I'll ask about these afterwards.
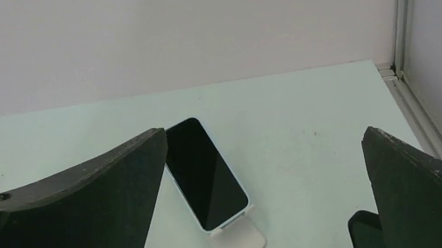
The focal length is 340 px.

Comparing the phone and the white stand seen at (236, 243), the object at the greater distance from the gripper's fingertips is the white stand.
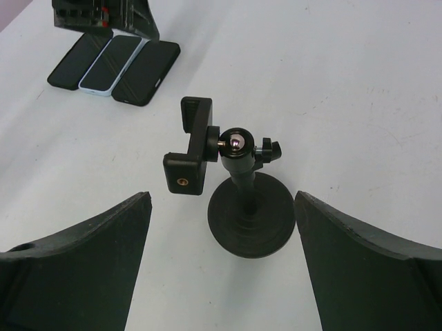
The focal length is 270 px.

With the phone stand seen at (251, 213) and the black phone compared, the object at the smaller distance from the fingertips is the phone stand.
